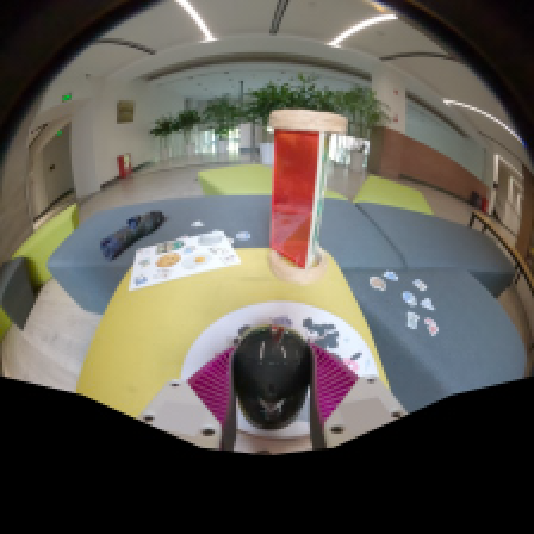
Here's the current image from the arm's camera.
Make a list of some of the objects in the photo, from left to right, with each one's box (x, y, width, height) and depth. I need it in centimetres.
red fire extinguisher box: [117, 153, 14, 26]; 369.9 cm
white sticker sheet: [129, 231, 112, 60]; 38.8 cm
green potted plant: [150, 114, 24, 46]; 463.8 cm
green potted plant: [176, 110, 27, 45]; 466.2 cm
white round plate: [181, 300, 198, 139]; 26.1 cm
lime green ottoman: [198, 164, 148, 36]; 103.7 cm
green potted plant: [203, 95, 38, 58]; 466.4 cm
green potted plant: [336, 86, 55, 83]; 289.5 cm
lime green ottoman: [353, 174, 81, 41]; 106.0 cm
small sticker: [370, 277, 16, 14]; 40.4 cm
small sticker: [403, 291, 14, 17]; 36.3 cm
small sticker: [408, 312, 12, 17]; 31.9 cm
small sticker: [420, 298, 16, 12]; 34.2 cm

